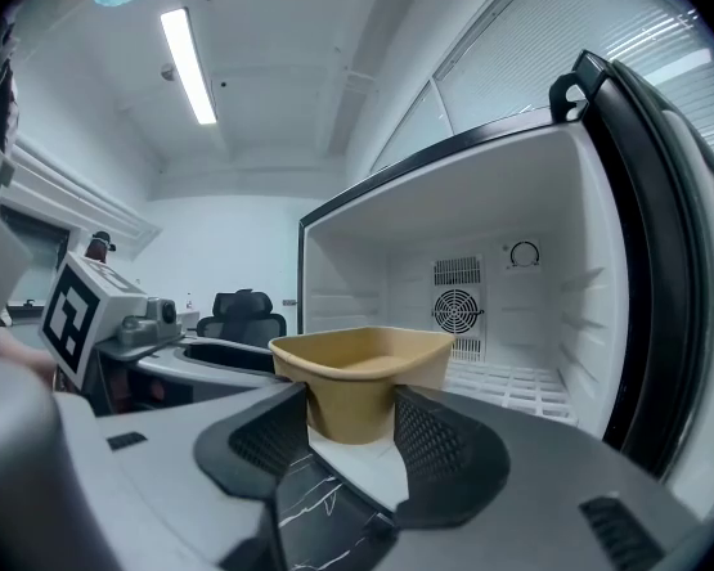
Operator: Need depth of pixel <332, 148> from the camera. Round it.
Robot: 2.7 m
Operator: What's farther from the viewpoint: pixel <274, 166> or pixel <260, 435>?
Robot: Pixel <274, 166>
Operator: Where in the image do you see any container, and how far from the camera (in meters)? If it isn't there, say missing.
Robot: <360, 362>, 0.2 m
